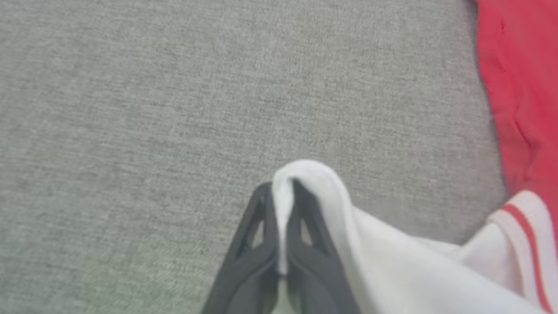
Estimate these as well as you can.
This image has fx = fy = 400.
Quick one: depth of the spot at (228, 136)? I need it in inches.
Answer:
About 5.6 inches.
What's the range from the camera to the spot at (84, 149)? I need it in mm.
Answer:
About 134 millimetres.
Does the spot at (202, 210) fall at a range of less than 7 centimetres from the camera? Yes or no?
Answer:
No.
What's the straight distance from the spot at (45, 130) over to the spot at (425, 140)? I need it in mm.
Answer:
About 134 millimetres.
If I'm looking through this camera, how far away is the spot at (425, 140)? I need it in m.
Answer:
About 0.148 metres.
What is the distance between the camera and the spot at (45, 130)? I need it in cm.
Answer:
About 13.7 centimetres.
